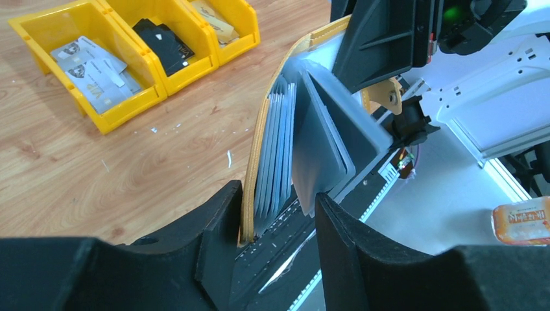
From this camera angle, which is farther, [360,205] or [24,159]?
[360,205]

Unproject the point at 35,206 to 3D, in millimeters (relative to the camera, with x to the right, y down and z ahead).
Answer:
(-332, 65, 376)

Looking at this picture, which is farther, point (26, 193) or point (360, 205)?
point (360, 205)

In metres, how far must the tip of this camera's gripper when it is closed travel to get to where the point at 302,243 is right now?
0.383

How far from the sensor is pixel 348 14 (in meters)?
0.170

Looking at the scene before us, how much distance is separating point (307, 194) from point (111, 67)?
0.450 m

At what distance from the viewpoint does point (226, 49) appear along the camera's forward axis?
53.7cm

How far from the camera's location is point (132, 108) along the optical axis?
440 millimetres

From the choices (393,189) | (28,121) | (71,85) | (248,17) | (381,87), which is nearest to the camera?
(381,87)

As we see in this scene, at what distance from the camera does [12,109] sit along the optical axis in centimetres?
40.6

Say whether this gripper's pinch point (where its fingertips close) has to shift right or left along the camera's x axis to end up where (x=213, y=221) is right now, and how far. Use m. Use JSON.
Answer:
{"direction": "left", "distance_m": 0.022}

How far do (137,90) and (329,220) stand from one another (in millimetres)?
476

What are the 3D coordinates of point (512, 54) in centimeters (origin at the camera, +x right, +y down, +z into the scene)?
(37.1, -16.7, 44.1)

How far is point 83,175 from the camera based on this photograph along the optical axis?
41.0 cm

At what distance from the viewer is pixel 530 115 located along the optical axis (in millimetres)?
695

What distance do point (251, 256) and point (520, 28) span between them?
0.468 meters

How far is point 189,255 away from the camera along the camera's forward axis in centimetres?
6.4

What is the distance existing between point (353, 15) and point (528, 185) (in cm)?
267.9

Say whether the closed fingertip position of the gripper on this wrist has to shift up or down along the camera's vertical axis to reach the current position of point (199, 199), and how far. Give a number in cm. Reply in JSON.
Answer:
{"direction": "down", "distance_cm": 5.0}

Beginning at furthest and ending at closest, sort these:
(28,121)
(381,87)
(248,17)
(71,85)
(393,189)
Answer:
(393,189)
(248,17)
(28,121)
(71,85)
(381,87)

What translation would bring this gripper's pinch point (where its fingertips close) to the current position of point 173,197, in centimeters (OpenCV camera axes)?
(-17.1, 4.4, 30.0)

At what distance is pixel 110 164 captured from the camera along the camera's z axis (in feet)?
1.411

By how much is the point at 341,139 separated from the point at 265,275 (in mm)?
393

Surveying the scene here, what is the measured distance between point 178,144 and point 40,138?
0.192m

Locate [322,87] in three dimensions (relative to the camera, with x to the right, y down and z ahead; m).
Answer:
(0.020, -0.033, 0.130)

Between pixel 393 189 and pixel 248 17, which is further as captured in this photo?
pixel 393 189

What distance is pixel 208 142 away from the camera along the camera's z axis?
505mm
